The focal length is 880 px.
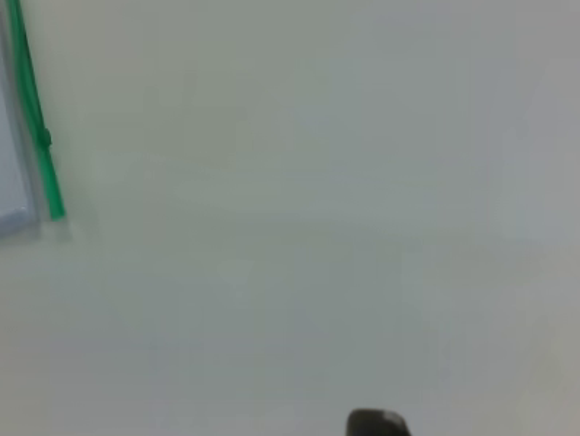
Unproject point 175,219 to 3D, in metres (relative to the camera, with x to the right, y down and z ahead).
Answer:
(-0.069, 0.001, 0.534)

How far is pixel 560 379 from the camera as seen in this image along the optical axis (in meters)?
0.505

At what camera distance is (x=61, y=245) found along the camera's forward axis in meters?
0.517

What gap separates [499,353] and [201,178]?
0.204m

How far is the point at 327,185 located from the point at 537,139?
144mm

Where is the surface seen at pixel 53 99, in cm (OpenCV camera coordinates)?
(-15.4, -7.7, 57.2)

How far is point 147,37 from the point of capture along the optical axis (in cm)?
60.7

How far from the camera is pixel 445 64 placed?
0.619m

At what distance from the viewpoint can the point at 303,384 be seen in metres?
0.488

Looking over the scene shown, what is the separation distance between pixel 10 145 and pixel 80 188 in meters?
0.056

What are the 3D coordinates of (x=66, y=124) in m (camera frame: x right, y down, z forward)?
(-0.144, -0.060, 0.563)

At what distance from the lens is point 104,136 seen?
0.561 metres

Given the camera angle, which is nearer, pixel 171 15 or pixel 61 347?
pixel 61 347

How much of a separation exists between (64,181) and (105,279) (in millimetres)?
74

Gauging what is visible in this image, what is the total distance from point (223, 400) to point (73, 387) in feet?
0.268

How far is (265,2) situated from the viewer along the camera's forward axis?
63.5 centimetres

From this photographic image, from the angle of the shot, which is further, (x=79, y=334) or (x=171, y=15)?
(x=171, y=15)

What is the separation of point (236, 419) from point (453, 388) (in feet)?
0.397

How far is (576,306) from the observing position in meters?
0.530

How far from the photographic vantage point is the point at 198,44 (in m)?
0.608
